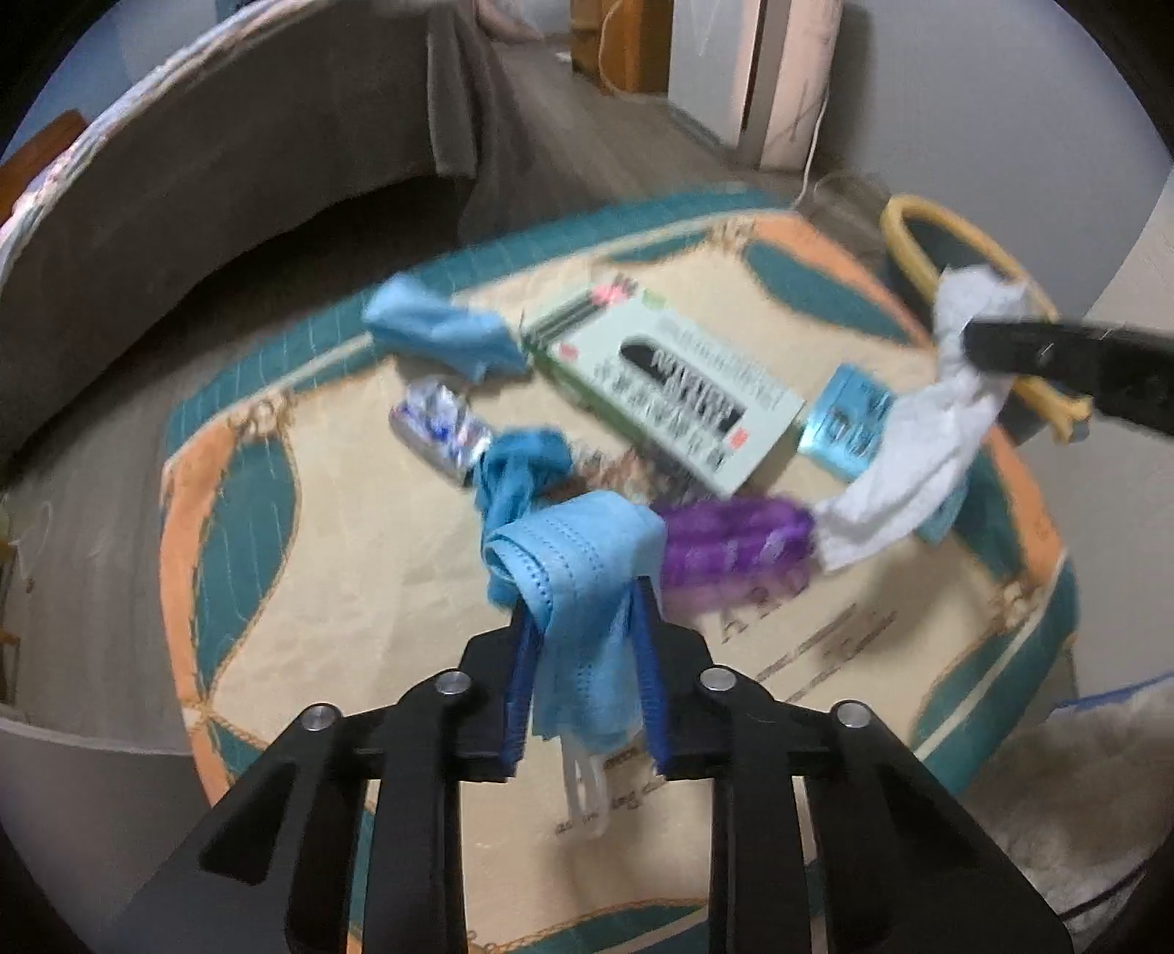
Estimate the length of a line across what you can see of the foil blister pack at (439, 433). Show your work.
Physical span: about 3.4 cm
Edge pixels: (419, 458), (466, 403)
Span in pixels = sqrt((466 - 419)^2 + (458 - 403)^2) = 72 px
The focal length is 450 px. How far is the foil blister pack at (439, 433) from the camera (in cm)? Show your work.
Distance from the camera = focal length * physical span / span in pixels = 450 * 3.4 / 72 = 21.2 cm
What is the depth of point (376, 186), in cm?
48.6
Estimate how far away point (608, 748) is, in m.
0.13
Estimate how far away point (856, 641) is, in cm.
16.0
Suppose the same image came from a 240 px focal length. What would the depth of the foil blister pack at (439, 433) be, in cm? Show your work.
Distance from the camera = focal length * physical span / span in pixels = 240 * 3.4 / 72 = 11.3 cm
